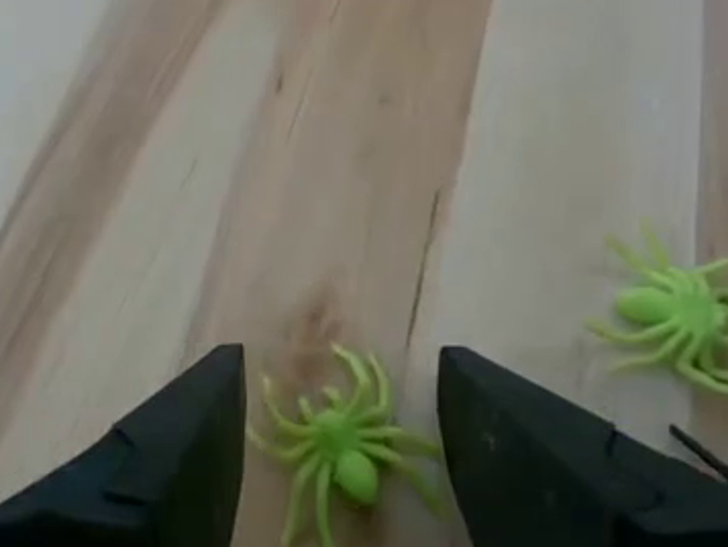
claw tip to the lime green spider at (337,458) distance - 1.3 centimeters
